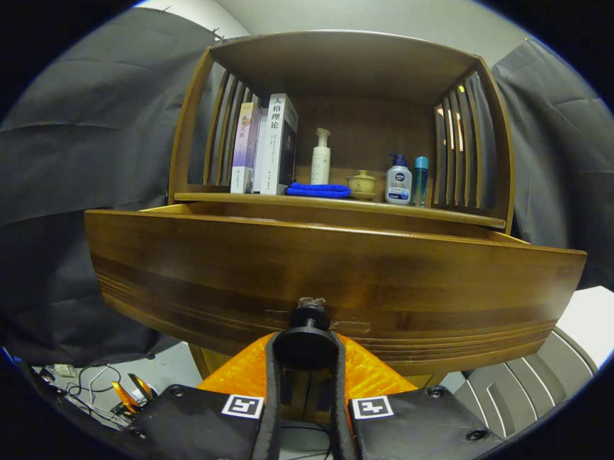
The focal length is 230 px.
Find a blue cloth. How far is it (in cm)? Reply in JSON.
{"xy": [301, 190], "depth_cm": 46.9}
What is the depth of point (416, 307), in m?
0.143
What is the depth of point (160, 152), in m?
0.711
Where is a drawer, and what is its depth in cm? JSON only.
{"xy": [449, 301], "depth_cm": 13.9}
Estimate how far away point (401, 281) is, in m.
0.139
